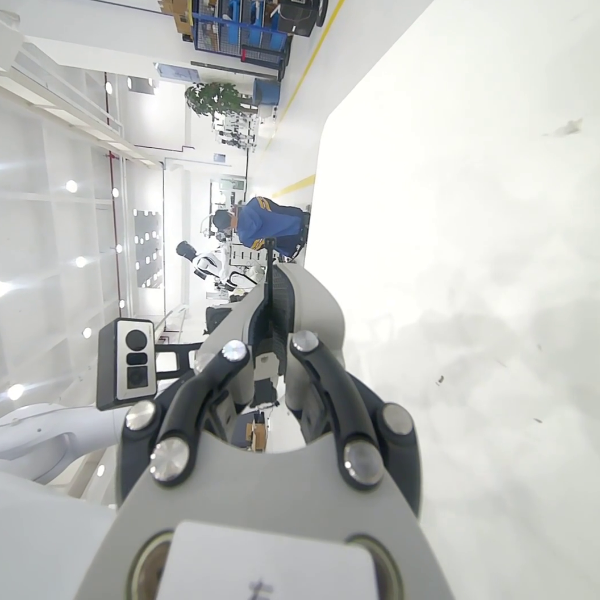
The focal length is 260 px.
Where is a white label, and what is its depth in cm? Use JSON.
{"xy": [213, 563], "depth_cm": 4.5}
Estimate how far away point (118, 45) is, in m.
3.893
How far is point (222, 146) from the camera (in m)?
6.694
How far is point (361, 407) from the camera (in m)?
0.066
